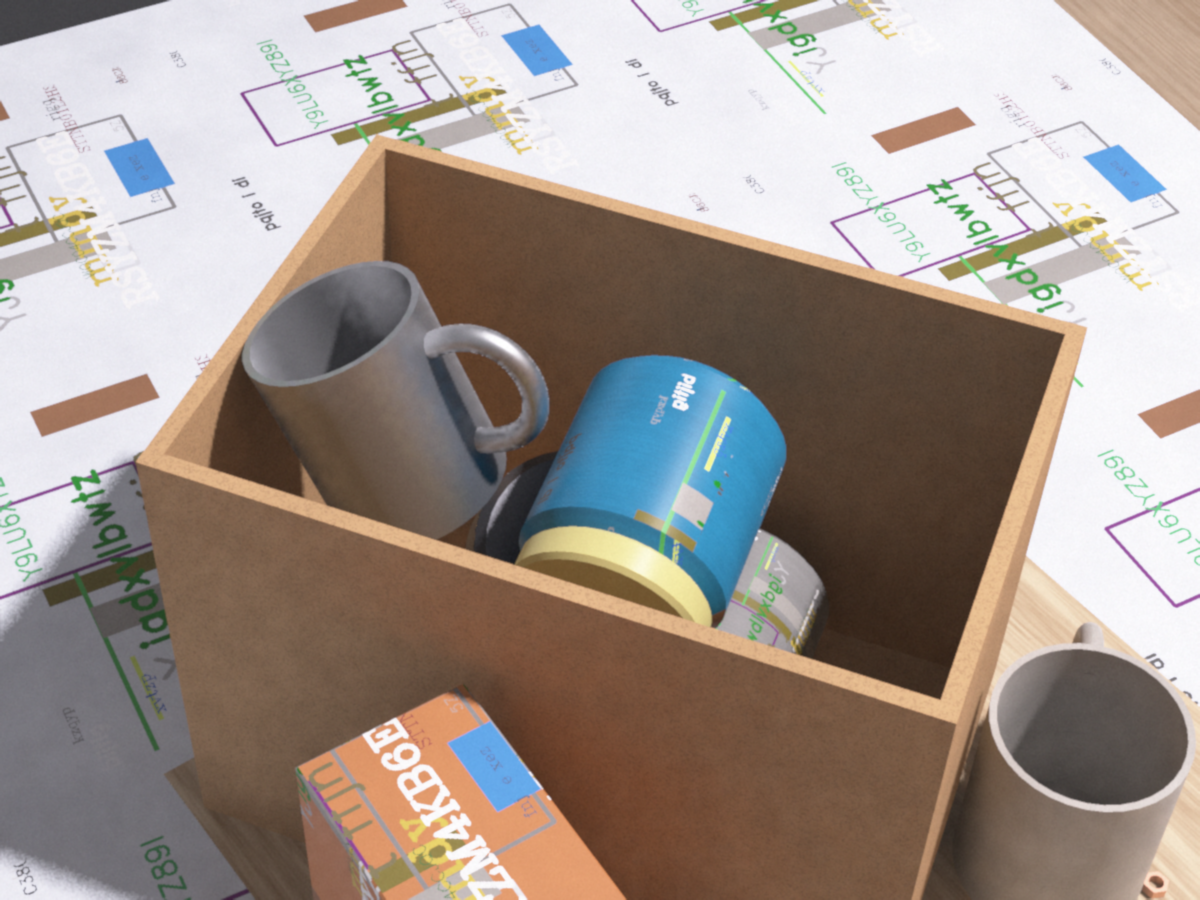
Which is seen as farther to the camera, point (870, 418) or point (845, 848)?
point (870, 418)

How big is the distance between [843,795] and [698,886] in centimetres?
10.1

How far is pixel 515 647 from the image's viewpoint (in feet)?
2.444

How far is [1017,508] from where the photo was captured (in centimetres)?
74.8

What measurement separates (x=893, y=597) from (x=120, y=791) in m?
0.351

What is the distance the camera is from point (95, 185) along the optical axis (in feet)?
3.906

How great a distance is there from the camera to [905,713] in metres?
0.690

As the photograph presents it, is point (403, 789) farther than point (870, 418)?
No

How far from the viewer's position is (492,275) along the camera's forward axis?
0.903 meters

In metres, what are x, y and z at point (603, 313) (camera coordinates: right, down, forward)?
(0.001, -0.058, 0.894)

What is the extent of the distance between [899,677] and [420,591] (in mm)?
305

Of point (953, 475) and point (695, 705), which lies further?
point (953, 475)

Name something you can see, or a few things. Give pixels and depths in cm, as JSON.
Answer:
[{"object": "nut", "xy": [1157, 879], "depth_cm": 89.8}]

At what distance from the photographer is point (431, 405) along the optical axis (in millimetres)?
779

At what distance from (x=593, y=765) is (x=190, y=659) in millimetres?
170

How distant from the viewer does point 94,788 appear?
919 mm

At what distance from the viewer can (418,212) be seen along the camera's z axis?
0.893m

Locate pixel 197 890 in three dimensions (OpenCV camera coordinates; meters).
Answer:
(-0.168, 0.184, 0.886)
